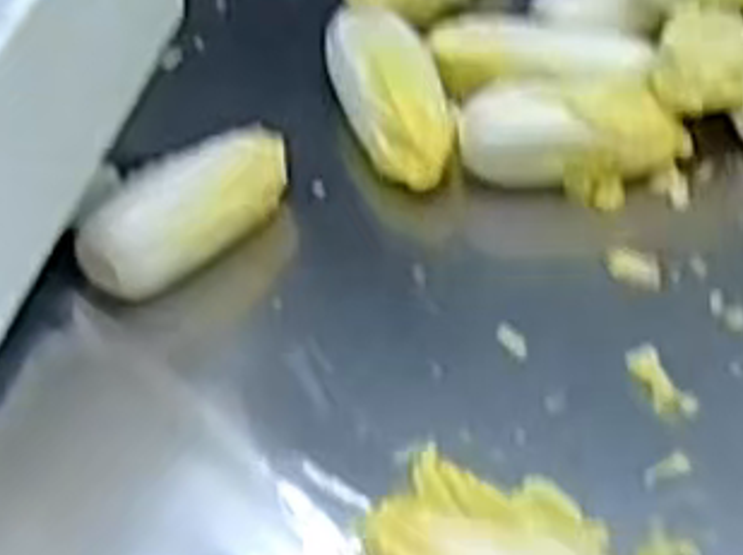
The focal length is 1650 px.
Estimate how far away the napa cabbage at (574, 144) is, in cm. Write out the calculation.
Edge pixels: (458, 141), (692, 145)
Actual size ≈ 11.9 cm
Size in the image = √((692 - 458)² + (145 - 141)²) = 234 px
Depth = focal length × actual size / size in the image = 1650 × 11.9 / 234 = 83.9 cm
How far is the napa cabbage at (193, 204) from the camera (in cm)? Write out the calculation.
Edge pixels: (84, 275), (285, 142)
Actual size ≈ 11.9 cm
Size in the image = √((285 - 84)² + (275 - 142)²) = 241 px
Depth = focal length × actual size / size in the image = 1650 × 11.9 / 241 = 81.5 cm
